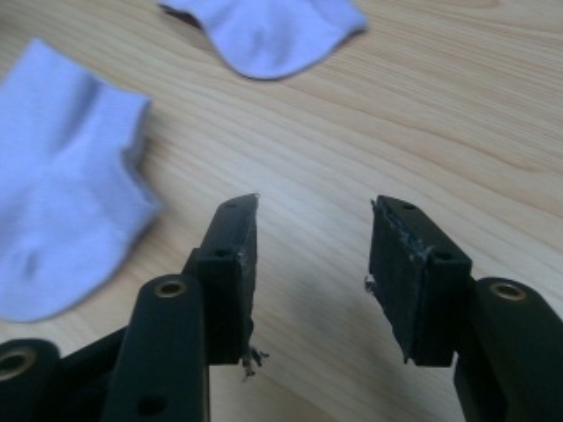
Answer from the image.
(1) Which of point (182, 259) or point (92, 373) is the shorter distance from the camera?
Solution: point (92, 373)
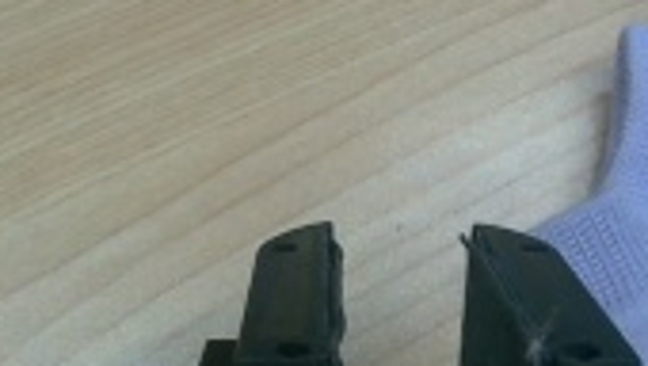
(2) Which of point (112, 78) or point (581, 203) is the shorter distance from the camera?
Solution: point (581, 203)
